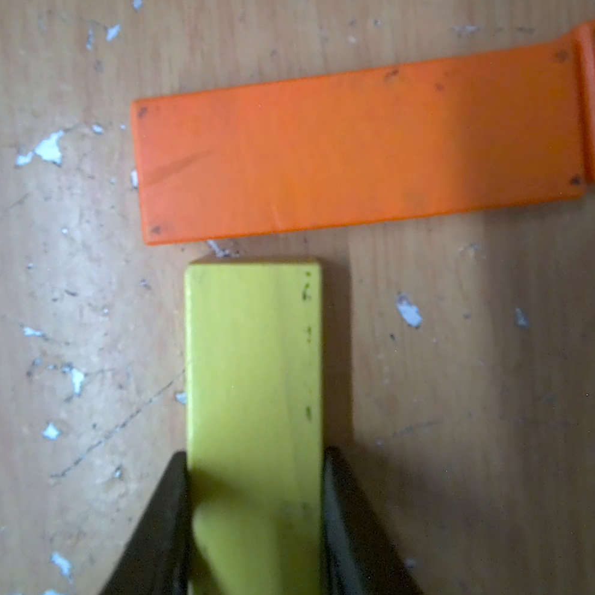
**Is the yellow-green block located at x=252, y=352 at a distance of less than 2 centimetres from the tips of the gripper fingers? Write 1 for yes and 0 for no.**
0

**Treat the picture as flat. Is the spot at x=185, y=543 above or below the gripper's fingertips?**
below

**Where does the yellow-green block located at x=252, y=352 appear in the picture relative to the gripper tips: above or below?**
above

